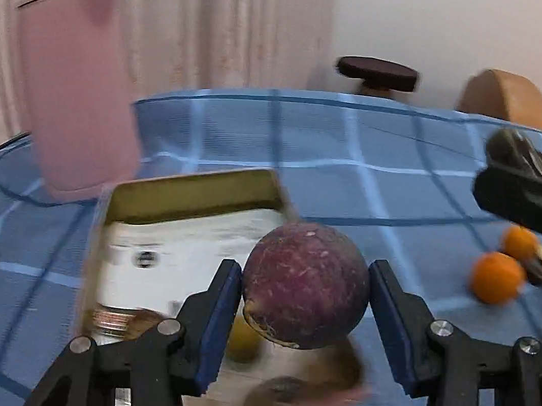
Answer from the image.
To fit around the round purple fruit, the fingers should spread 0.045 m.
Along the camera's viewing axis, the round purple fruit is 0.098 m out.
